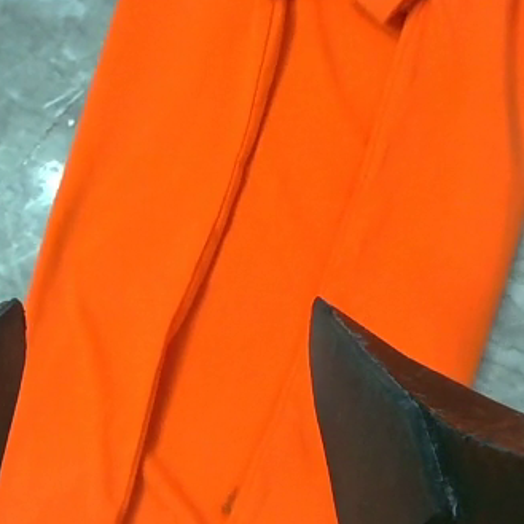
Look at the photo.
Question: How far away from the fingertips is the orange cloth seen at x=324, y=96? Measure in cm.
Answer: Distance is 21.1 cm.

